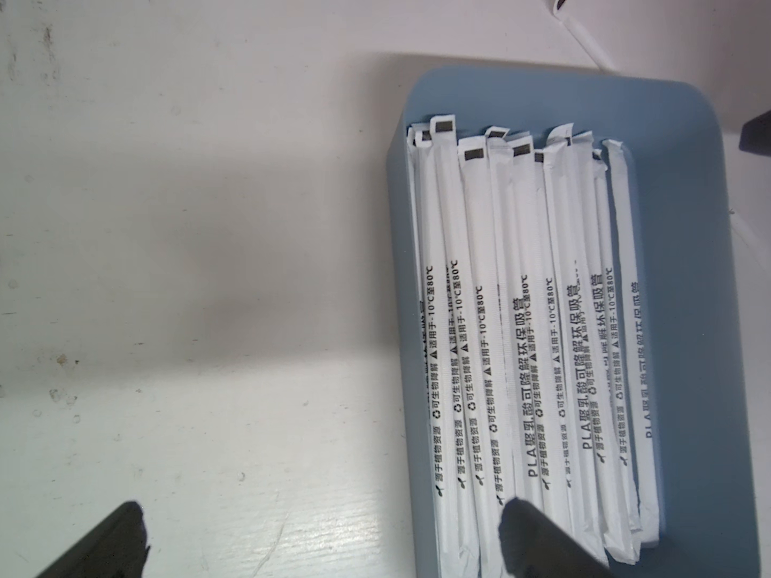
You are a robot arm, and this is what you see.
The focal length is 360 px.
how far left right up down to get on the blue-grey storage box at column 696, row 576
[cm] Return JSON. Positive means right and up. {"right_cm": 21.1, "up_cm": -13.2}
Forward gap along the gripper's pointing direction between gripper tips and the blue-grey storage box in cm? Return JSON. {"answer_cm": 5.9}
